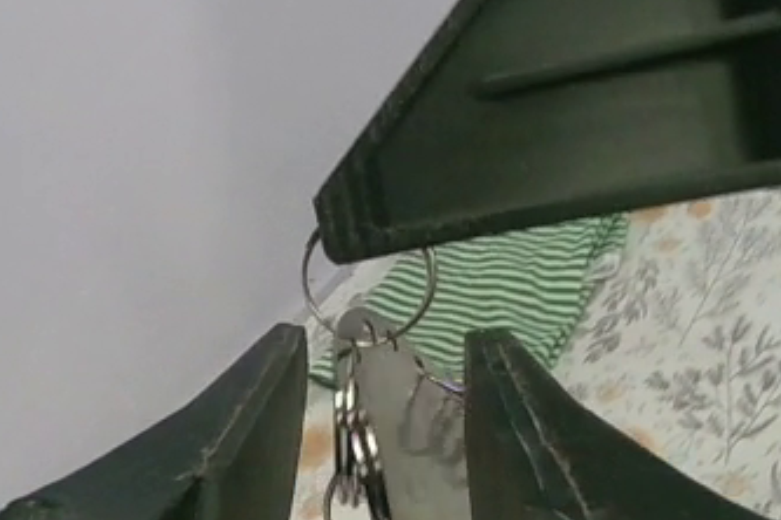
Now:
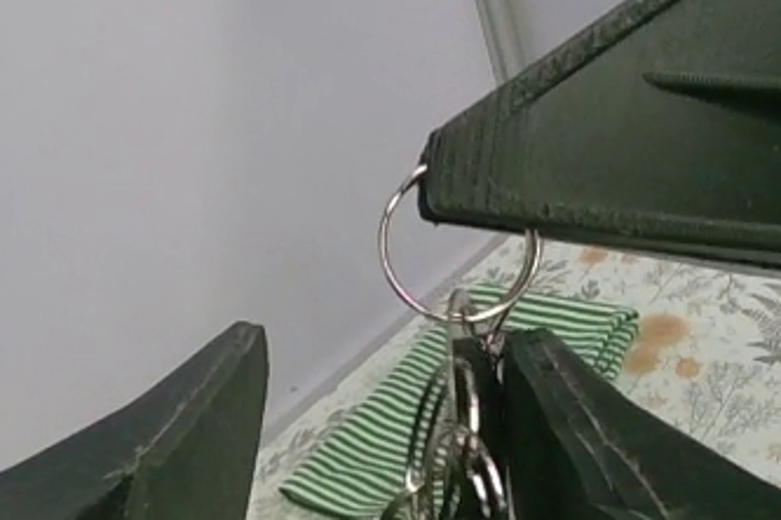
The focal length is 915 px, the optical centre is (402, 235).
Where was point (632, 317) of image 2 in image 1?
hidden
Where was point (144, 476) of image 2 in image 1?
on the gripper
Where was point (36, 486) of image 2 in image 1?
on the gripper
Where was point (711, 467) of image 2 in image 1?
on the gripper
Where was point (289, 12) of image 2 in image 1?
out of view
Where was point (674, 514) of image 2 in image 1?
on the gripper
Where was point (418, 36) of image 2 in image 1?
out of view
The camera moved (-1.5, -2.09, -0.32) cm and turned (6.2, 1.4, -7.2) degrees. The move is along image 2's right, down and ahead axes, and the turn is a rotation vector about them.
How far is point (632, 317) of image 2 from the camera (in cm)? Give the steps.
Same point in image 1: hidden, so can't triangulate
Depth ≈ 76.4 cm
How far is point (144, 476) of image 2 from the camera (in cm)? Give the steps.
Same point in image 1: it moves with the camera, so can't triangulate
Depth ≈ 8.4 cm
